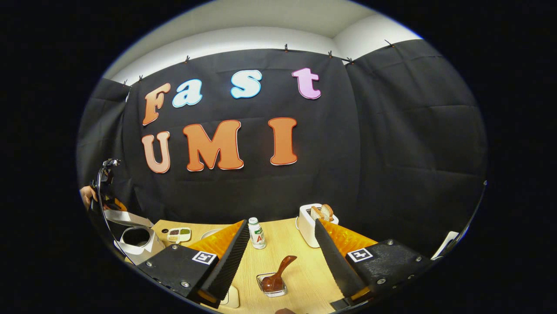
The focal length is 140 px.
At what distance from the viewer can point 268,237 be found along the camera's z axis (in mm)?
612

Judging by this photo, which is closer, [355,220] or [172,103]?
[172,103]

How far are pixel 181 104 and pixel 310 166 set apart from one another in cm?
97.3

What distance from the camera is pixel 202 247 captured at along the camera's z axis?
7.5cm

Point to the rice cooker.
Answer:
(137, 240)

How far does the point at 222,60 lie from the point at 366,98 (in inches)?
41.95

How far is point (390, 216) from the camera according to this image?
590 mm

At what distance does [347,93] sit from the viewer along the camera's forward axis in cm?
84.3

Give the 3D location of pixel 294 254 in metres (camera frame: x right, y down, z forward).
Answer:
(0.066, 0.462, 0.470)

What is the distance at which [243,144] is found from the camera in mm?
777

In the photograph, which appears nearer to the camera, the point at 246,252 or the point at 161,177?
the point at 246,252

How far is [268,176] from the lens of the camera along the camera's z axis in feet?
2.71

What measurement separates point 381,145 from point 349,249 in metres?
0.88

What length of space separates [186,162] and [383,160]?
1229 mm

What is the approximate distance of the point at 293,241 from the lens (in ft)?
1.85

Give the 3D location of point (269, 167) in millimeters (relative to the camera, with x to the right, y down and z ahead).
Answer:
(-59, 50, 819)

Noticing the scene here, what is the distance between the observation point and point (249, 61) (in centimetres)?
70.8

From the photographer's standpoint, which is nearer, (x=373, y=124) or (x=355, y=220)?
(x=373, y=124)
